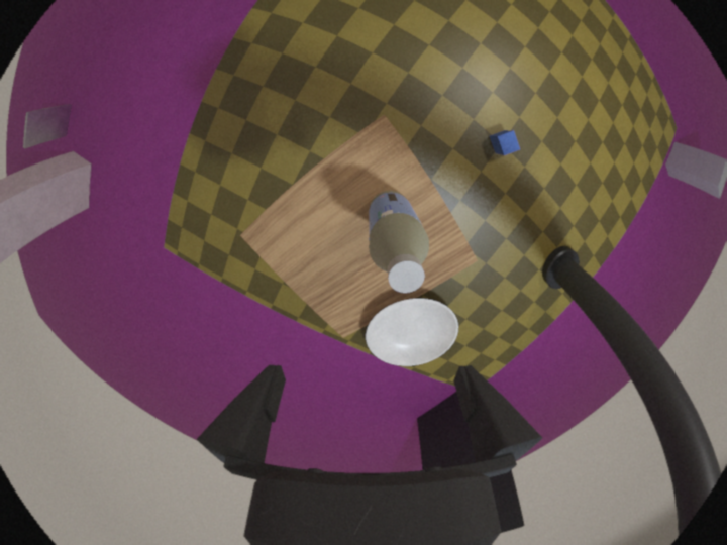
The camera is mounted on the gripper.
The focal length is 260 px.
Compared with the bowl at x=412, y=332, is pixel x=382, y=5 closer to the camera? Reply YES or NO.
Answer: YES.
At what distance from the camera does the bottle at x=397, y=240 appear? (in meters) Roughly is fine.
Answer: About 0.23 m.
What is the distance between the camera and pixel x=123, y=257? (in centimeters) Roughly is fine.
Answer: About 119 cm.
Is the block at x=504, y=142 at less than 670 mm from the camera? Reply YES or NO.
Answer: YES.
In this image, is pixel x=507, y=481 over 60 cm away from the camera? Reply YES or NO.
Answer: YES.
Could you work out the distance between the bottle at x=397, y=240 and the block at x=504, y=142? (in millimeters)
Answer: About 234 mm.
